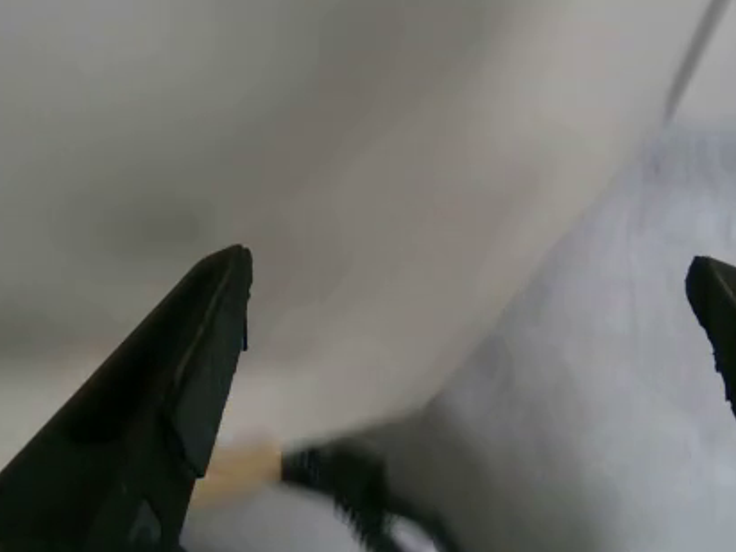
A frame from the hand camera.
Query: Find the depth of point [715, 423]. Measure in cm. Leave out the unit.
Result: 61.0
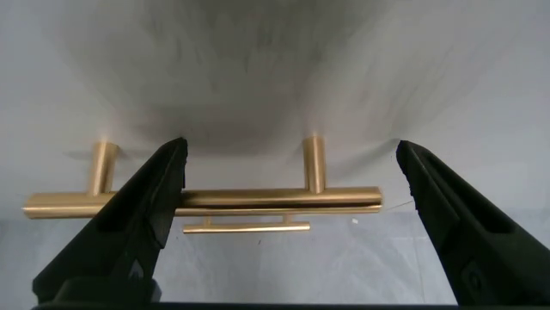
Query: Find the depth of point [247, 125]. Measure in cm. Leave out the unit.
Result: 12.0
